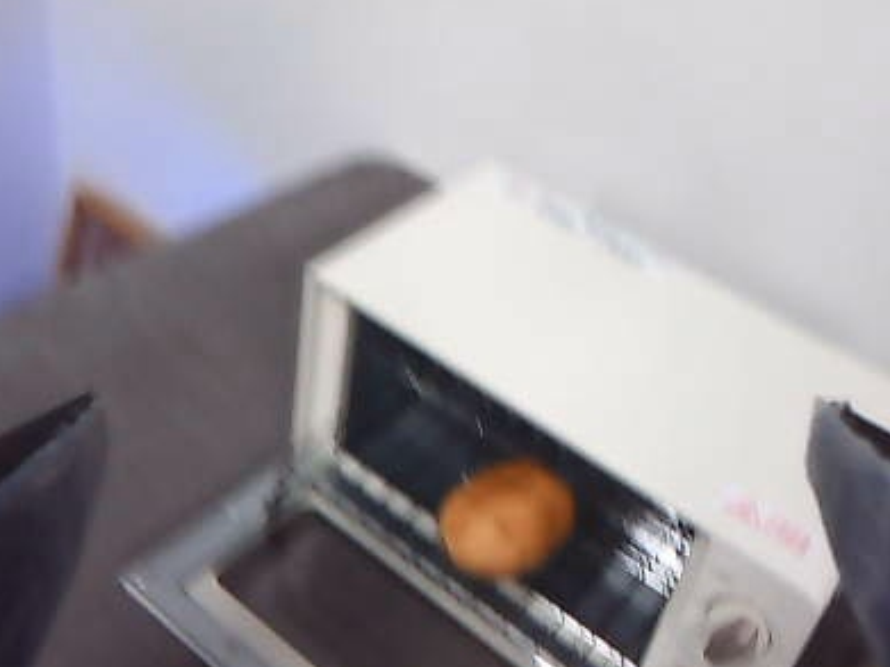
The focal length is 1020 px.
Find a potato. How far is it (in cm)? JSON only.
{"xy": [508, 517], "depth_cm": 60.6}
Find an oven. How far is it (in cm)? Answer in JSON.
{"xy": [617, 342], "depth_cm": 65.2}
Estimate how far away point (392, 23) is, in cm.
108.4
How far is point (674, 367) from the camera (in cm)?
64.0
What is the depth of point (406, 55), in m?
1.089
